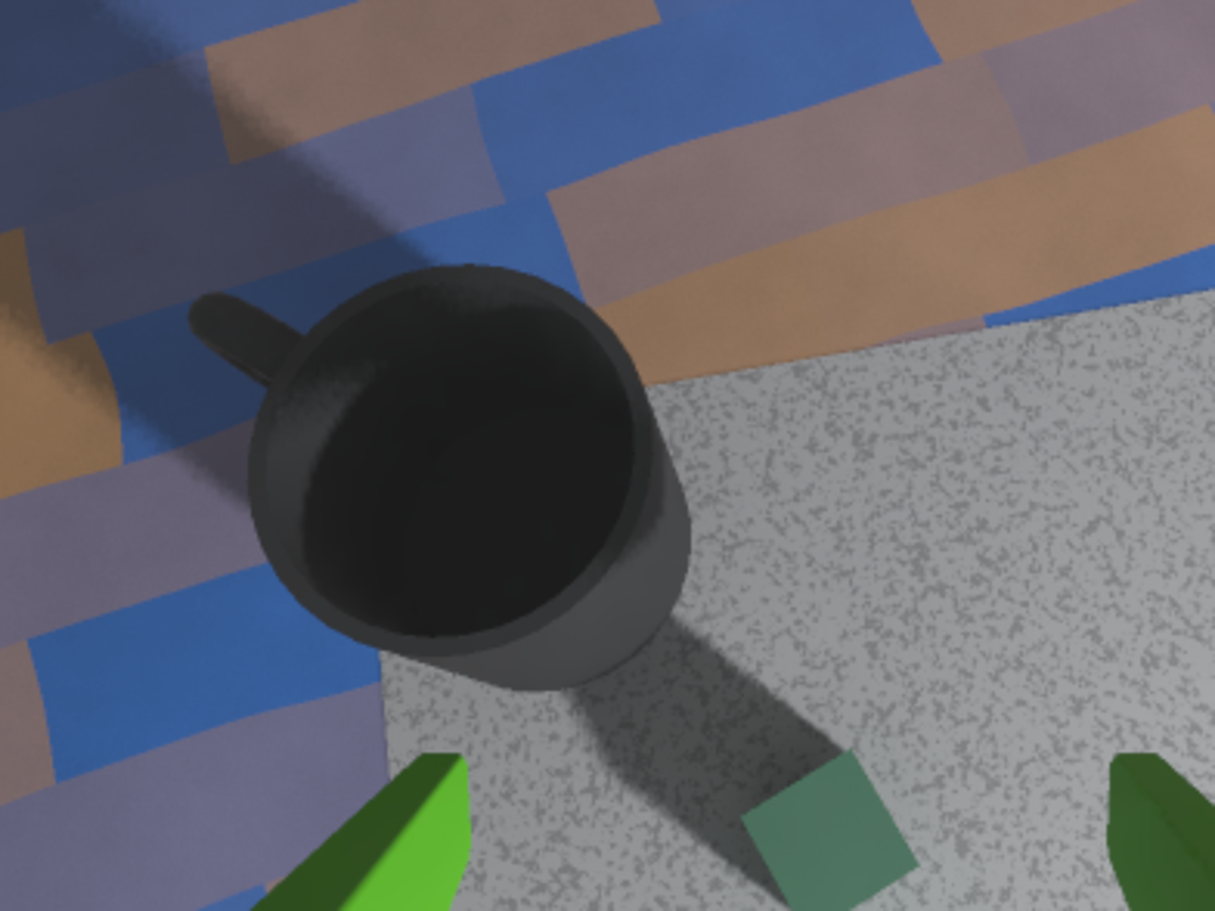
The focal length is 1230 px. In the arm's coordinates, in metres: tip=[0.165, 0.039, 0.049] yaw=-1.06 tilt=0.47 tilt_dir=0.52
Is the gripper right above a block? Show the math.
Block: pixel (829, 841)
Where the gripper would land: (789, 796)
Offset right in the image ≈ 0.007 m
Offset up in the image ≈ -0.008 m
Image right, in the arm's axes = (cos(yaw), sin(yaw)) = (cos(-1.06), sin(-1.06)) = (0.489, -0.872)
Image up, in the arm's axes = (-sin(yaw), cos(yaw)) = (0.872, 0.489)
Move = offset right × image right + offset up × image up = 0.007 × (0.489, -0.872) + (-0.008) × (0.872, 0.489) = (-0.004, -0.010) m
New position = tip + move = (0.165, 0.039) + (-0.004, -0.010) = (0.161, 0.029) m
Length of the move = √((-0.004)² + (-0.010)²) = 0.011 m
Lined up (within 0.02 m)? 0.011 < 0.02, so yes
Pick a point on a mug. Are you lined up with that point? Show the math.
Mug: pixel (463, 475)
Where the gripper would land: (789, 796)
Offset right in the image ≈ -0.072 m
Offset up in the image ≈ 0.068 m
Image right, in the arm's axes = (cos(yaw), sin(yaw)) = (cos(-1.06), sin(-1.06)) = (0.489, -0.872)
Image up, in the arm's axes = (-sin(yaw), cos(yaw)) = (0.872, 0.489)
Move = offset right × image right + offset up × image up = -0.072 × (0.489, -0.872) + 0.068 × (0.872, 0.489) = (0.024, 0.096) m
New position = tip + move = (0.165, 0.039) + (0.024, 0.096) = (0.189, 0.135) m
Length of the move = √(0.024² + 0.096²) = 0.099 m
Lined up (within 0.02 m)? 0.099 ≥ 0.02, so no
